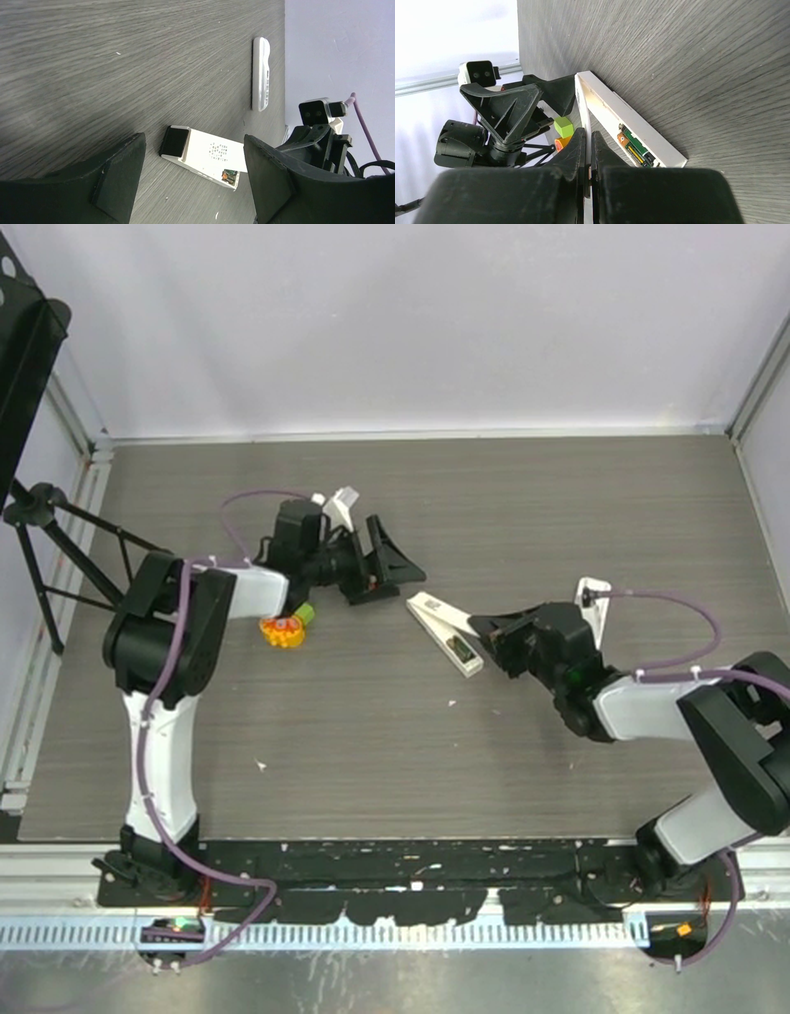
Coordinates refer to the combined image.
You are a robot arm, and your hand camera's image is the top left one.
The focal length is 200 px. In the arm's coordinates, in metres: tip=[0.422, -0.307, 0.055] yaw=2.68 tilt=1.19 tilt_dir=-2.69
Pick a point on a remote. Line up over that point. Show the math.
Remote: at (205, 155)
Going straight down, the gripper lands at: (156, 133)
Error right in the picture: about 0.033 m
Error up in the picture: about -0.023 m
Picture right, in the arm's axes = (cos(yaw), sin(yaw)) = (cos(2.68), sin(2.68)) = (-0.895, 0.445)
Picture up, in the arm's axes = (-sin(yaw), cos(yaw)) = (-0.445, -0.895)
Move = error right * picture right + error up * picture up = 0.033 * (-0.895, 0.445) + (-0.023) * (-0.445, -0.895) = (-0.019, 0.035) m
Goal = tip + move = (0.422, -0.307) + (-0.019, 0.035) = (0.403, -0.272) m
Length of the move = sqrt((-0.019)^2 + 0.035^2) = 0.040 m
Lined up to begin with (within 0.02 m)? 0.040 >= 0.02, so no
